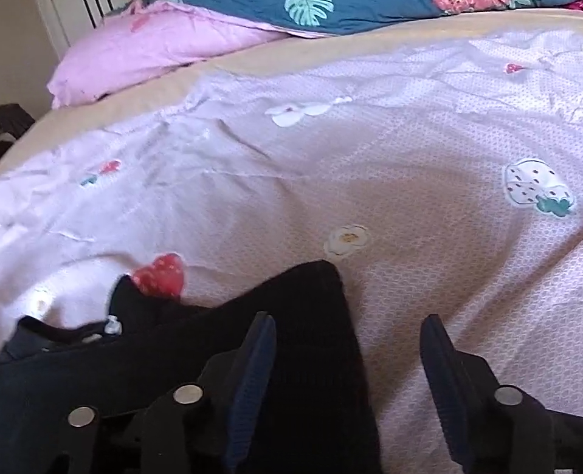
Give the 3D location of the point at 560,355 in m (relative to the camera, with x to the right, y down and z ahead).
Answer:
(0.131, 0.061, 0.143)

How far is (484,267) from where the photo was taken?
0.195 m

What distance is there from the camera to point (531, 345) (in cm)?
15.3

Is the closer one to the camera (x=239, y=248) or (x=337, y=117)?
(x=239, y=248)

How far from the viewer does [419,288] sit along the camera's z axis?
20.0cm

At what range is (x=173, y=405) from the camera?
7.4cm

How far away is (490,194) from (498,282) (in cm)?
8.4

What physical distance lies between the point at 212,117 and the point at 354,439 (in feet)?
1.421

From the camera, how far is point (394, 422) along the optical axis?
0.501ft

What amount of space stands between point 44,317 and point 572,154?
48.6 centimetres

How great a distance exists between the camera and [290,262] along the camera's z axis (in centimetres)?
25.3

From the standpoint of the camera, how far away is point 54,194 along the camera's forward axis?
0.452m

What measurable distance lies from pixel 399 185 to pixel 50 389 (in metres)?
0.306

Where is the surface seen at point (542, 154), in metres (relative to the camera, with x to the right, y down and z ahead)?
(0.202, -0.068, 0.249)

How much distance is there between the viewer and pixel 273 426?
0.147 m

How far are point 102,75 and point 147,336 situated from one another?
0.988 m

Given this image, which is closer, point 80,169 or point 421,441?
point 421,441

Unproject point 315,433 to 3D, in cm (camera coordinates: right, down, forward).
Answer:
(0.8, 8.2, 14.0)

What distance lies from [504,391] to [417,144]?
0.265m

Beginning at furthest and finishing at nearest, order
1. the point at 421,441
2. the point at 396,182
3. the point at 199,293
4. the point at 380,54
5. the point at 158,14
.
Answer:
the point at 158,14, the point at 380,54, the point at 396,182, the point at 199,293, the point at 421,441

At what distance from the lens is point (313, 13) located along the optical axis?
0.704 m

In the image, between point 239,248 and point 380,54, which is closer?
point 239,248

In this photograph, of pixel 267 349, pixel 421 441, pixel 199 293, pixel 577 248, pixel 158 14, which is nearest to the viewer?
pixel 267 349
